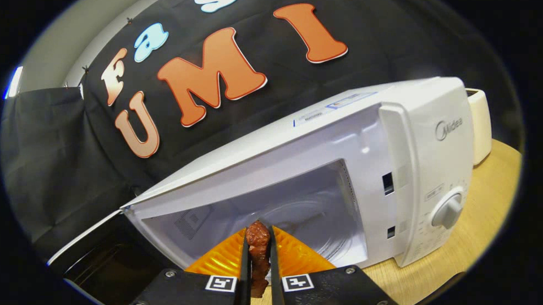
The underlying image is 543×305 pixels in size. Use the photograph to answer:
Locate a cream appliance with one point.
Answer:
(478, 123)

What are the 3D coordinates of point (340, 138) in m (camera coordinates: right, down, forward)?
(0.047, -0.011, 0.113)

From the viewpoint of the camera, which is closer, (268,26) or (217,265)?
(217,265)

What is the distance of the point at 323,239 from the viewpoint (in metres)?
0.24

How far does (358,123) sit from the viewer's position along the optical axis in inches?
4.24

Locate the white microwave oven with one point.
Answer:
(415, 168)

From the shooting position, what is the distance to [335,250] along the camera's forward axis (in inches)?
8.00

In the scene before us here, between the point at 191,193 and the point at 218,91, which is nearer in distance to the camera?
the point at 191,193

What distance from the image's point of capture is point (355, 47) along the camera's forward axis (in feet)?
1.41

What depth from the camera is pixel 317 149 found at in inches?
4.65

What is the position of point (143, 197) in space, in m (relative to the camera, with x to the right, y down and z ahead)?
(-0.153, 0.063, 0.166)

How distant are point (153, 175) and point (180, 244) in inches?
24.13

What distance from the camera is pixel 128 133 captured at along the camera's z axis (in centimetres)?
61.9

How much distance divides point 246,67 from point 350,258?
584 mm

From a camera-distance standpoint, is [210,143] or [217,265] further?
[210,143]

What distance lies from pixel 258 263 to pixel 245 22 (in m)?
0.68

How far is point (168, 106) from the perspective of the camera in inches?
21.79

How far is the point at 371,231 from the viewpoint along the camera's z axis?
14.3cm

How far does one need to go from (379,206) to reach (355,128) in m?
0.09
